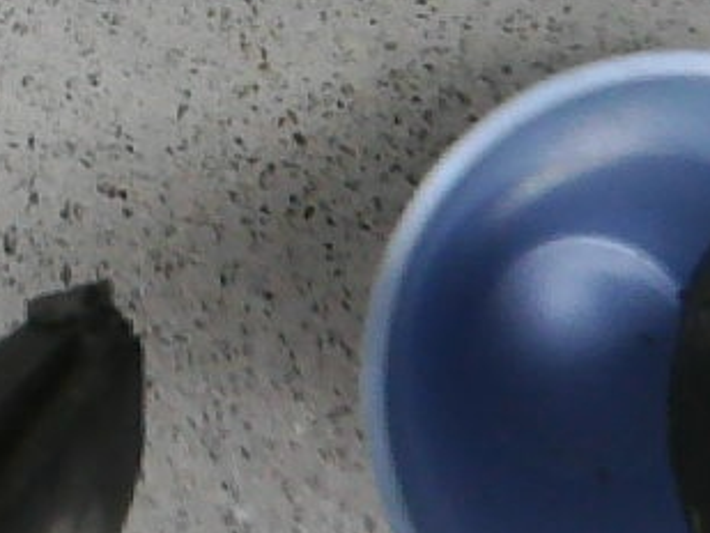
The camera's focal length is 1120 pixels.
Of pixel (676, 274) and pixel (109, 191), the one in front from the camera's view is pixel (676, 274).
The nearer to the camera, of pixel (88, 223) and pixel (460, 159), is pixel (460, 159).
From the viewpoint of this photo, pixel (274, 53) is 0.25 m away.
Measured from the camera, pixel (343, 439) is 0.24 m away.
